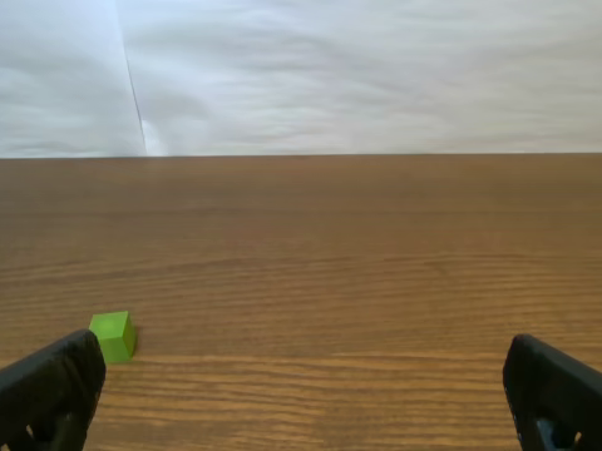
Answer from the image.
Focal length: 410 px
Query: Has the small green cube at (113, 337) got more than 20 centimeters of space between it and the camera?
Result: yes
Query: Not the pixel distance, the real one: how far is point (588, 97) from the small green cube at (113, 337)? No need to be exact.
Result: about 67 centimeters
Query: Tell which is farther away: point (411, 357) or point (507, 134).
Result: point (507, 134)
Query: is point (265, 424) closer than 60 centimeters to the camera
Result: yes
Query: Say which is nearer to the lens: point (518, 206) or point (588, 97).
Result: point (518, 206)
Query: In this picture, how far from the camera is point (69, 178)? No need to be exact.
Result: about 57 centimeters
